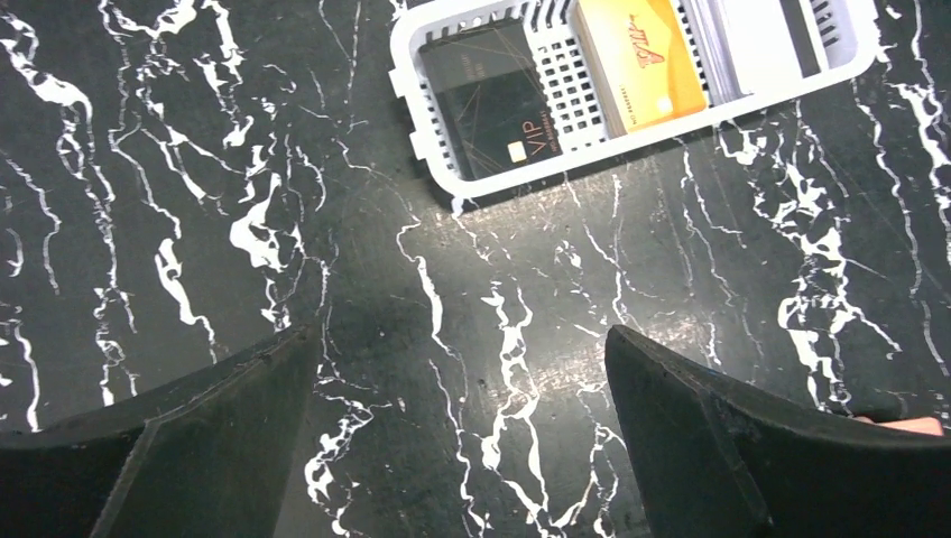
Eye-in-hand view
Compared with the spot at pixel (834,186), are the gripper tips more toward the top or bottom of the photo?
The gripper tips are nearer the bottom of the photo than the spot at pixel (834,186).
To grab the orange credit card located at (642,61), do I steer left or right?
Right, no doubt.
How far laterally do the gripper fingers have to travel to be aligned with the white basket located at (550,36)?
About 54 mm right, I think.
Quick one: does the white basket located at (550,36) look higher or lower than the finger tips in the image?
In the image, the white basket located at (550,36) appears higher than the finger tips.
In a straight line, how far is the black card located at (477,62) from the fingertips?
About 191 mm from the black card located at (477,62).
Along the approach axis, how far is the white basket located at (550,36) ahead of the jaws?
225 mm ahead.
